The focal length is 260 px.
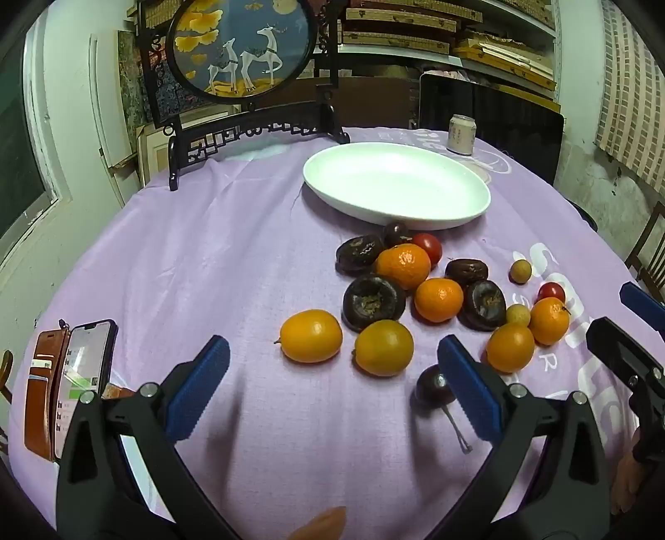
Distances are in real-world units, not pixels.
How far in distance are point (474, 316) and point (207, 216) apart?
321mm

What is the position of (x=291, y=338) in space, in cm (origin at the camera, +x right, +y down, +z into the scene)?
(-2.5, 4.6, 15.1)

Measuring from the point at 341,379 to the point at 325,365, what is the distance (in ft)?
0.048

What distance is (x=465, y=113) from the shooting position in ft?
3.104

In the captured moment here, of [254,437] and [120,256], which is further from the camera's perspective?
[120,256]

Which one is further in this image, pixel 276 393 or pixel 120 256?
pixel 120 256

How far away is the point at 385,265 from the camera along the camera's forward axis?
0.193 m

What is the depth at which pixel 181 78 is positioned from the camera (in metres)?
0.319

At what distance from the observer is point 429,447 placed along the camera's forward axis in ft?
0.376

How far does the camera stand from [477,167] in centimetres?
43.7

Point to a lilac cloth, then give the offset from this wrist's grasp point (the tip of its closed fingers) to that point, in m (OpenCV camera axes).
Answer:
[208,249], offset (-0.134, -0.050, 0.124)

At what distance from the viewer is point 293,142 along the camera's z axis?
0.544m

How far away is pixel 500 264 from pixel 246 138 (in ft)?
1.752

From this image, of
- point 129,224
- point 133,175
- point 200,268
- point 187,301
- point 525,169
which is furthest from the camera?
point 133,175

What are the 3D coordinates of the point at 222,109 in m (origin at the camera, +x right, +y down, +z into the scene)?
(-0.532, -0.746, 0.990)

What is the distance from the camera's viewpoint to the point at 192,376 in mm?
75

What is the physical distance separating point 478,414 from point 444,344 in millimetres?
41

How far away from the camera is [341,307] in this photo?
0.653 ft
